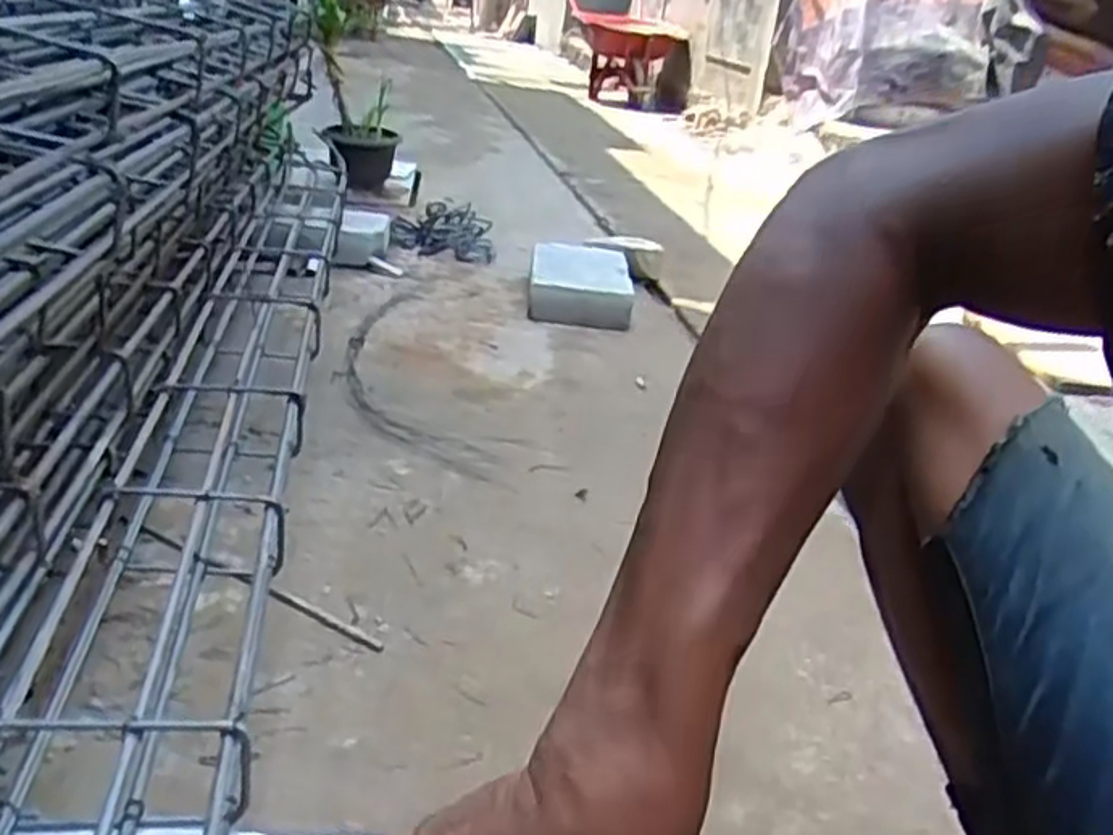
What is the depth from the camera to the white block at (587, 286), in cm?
194.8
